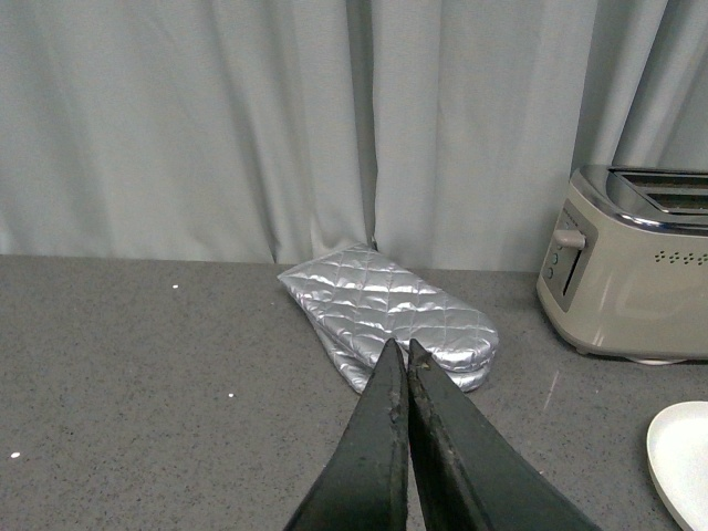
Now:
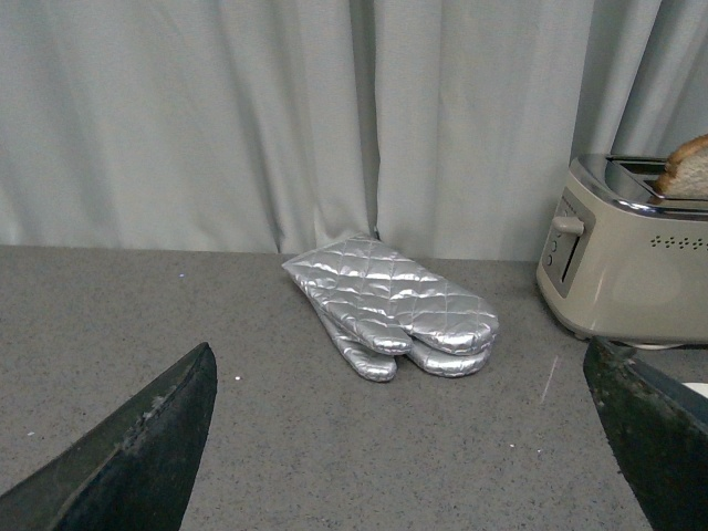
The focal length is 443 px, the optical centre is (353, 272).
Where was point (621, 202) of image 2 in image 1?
[623, 216]
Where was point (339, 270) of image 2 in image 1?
[335, 282]
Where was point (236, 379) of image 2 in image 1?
[229, 397]
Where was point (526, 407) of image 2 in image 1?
[526, 426]
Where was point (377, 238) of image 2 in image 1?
[375, 248]
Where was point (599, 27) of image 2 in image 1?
[600, 36]
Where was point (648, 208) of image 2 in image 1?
[652, 222]
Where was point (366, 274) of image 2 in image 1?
[363, 287]
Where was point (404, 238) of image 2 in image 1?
[402, 248]
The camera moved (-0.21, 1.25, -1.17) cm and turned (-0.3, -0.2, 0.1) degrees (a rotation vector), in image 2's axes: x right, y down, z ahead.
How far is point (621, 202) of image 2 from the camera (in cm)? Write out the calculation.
In image 1: (623, 216)
Lens distortion: small
Corrected for the turn = (623, 216) rotated by (0.3, 0.2, -0.1) degrees = (625, 213)
Disparity in y = 213 − 202 = 11 px
Pixels from centre = 213 − 272 = -59 px
Depth = (focal length × move down − pixels from centre × move ahead) / disparity = (443 × 1.25 − (-59) × (-1.17)) / 11 = (553.75 − 69.03) / 11 = 484.72 / 11 = 44.1 cm
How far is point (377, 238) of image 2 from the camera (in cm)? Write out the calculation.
In image 1: (375, 248)
Lens distortion: small
Corrected for the turn = (375, 248) rotated by (0.3, 0.2, -0.1) degrees = (377, 246)
Disparity in y = 246 − 238 = 8 px, too small to triangulate
Depth by eye ≈ 67.7 cm
